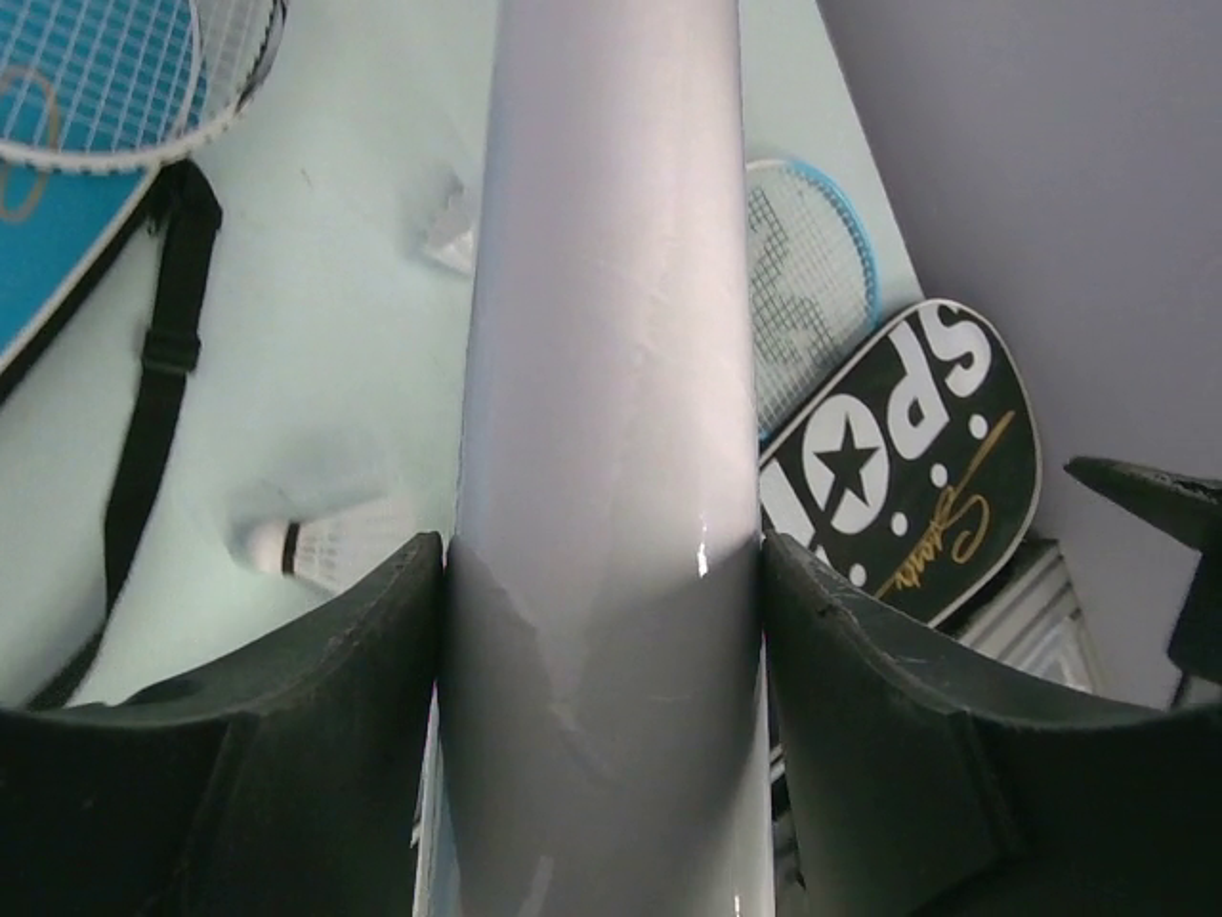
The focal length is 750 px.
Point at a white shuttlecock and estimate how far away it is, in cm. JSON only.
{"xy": [337, 549], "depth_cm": 38.1}
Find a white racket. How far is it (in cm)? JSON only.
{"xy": [111, 85], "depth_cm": 33.5}
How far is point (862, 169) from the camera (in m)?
0.631
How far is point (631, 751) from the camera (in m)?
0.120
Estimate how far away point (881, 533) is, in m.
0.583
